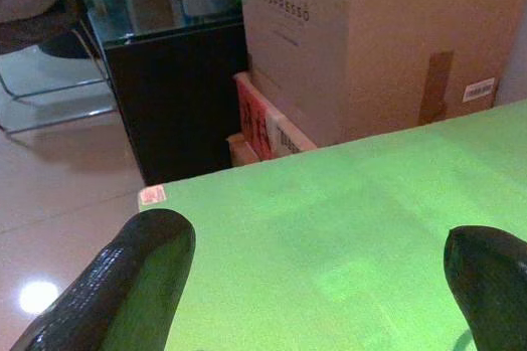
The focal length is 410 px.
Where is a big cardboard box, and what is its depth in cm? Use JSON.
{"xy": [370, 41], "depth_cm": 48.9}
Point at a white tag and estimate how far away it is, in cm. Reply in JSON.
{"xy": [482, 89], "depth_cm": 63.4}
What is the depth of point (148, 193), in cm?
38.4
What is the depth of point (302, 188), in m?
0.389
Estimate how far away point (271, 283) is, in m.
0.298
